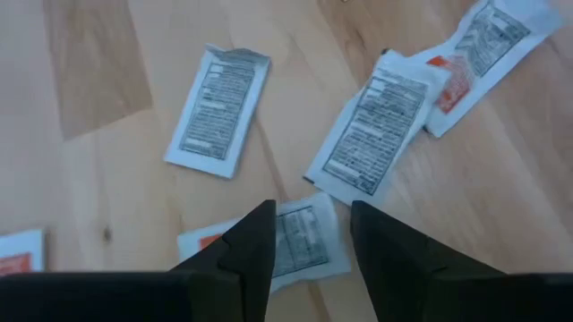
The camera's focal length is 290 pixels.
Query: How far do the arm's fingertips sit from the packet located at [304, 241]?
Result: ~13 mm.
